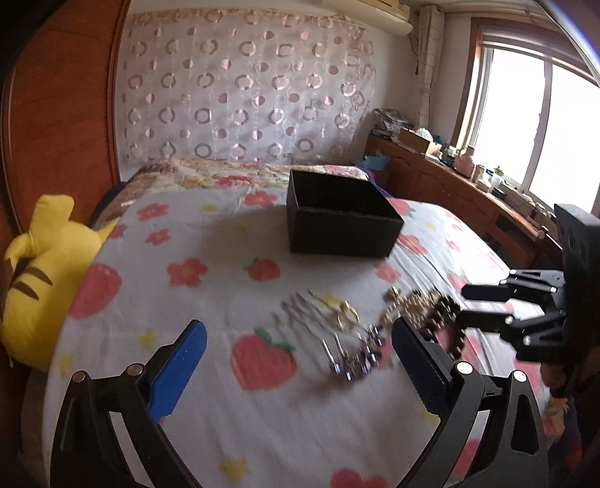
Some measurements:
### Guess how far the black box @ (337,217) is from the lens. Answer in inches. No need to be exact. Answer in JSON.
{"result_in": 9}

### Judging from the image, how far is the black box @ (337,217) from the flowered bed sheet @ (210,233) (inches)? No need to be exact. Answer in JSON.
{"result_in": 6}

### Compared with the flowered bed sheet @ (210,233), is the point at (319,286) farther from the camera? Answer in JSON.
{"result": false}

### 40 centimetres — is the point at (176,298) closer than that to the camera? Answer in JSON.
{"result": true}

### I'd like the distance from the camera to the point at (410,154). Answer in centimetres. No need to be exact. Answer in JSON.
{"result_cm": 160}

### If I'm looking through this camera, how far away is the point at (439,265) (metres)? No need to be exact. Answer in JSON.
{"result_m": 0.29}

